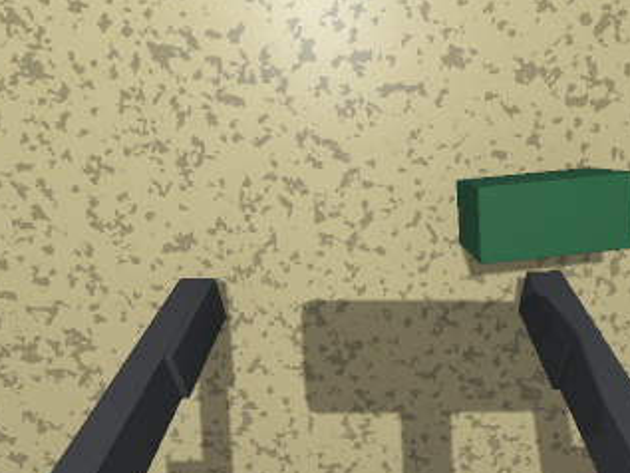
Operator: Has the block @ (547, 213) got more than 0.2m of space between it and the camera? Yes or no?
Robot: No
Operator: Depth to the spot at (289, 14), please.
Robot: 0.121m
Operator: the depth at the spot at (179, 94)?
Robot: 0.131m
